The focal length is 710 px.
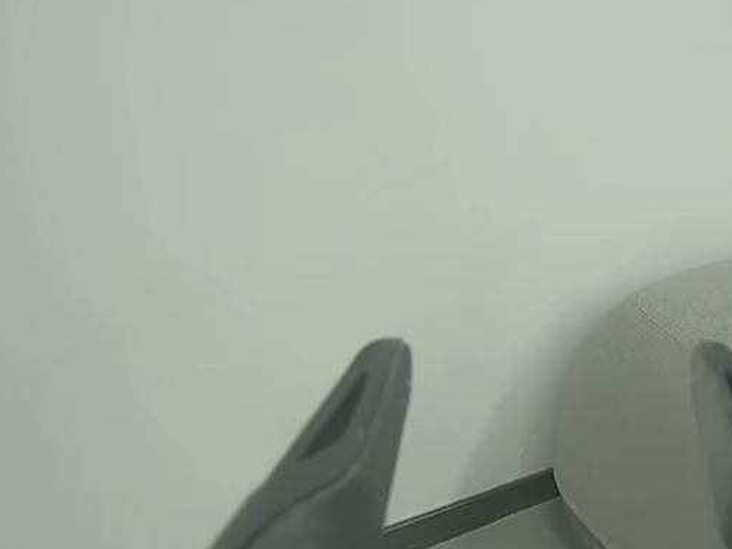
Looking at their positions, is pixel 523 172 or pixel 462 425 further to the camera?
pixel 462 425

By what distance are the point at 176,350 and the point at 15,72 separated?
209 mm

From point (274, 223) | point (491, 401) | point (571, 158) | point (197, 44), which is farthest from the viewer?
point (491, 401)

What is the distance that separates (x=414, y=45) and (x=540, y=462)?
0.493 m

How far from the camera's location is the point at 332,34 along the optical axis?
50.2cm

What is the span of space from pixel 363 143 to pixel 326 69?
0.194 feet

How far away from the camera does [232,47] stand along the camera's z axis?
1.595ft

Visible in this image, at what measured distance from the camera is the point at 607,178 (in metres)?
0.637

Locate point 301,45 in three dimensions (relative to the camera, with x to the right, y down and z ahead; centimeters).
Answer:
(-3.9, -14.9, 50.0)

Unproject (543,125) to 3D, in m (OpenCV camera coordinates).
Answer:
(0.149, -0.126, 0.590)

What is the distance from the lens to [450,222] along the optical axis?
1.973ft

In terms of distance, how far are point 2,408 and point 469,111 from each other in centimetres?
39.2

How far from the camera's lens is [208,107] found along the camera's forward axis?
19.56 inches

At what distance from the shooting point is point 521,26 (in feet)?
1.787

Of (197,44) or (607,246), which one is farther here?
(607,246)

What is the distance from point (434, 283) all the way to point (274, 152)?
18.0cm

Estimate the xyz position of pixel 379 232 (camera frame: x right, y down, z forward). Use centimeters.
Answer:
(1.3, -3.3, 58.1)

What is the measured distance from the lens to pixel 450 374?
2.228 ft

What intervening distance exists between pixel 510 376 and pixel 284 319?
0.250 metres

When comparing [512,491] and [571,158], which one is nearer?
[571,158]

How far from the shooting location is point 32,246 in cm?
49.8

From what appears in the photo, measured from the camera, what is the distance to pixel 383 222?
1.902 ft

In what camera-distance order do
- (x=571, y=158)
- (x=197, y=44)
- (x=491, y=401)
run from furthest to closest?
(x=491, y=401)
(x=571, y=158)
(x=197, y=44)
